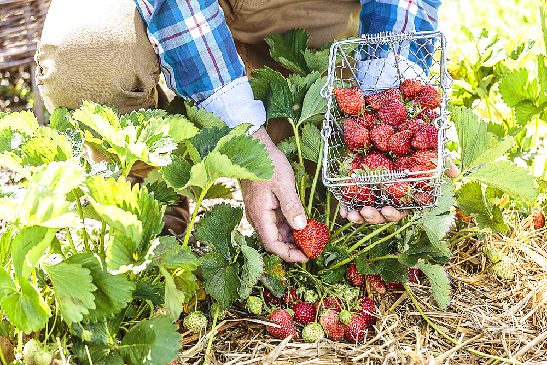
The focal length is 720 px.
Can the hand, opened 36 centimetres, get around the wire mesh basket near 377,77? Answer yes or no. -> yes
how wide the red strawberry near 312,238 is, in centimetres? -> 4.3 centimetres
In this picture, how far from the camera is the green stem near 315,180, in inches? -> 35.2 inches
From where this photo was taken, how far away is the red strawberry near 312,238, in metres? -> 0.849 metres
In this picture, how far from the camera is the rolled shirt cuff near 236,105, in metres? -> 0.917 metres
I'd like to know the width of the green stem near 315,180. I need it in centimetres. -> 0.4 centimetres
